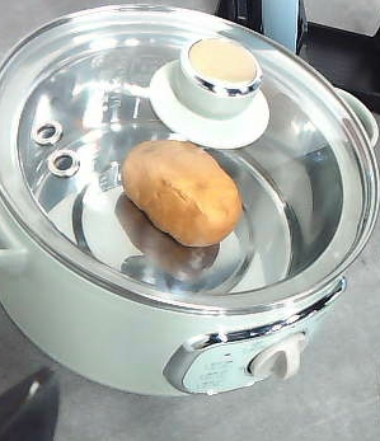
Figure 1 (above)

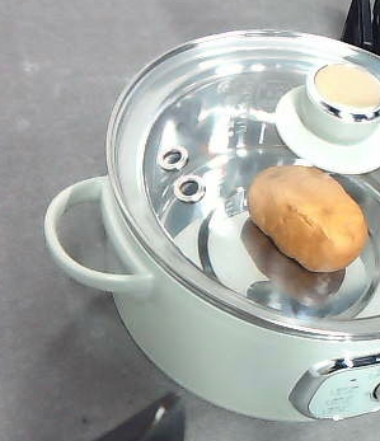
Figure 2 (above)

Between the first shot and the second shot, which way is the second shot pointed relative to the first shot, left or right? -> left
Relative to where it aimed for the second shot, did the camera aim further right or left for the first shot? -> right
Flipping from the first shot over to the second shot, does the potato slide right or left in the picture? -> right
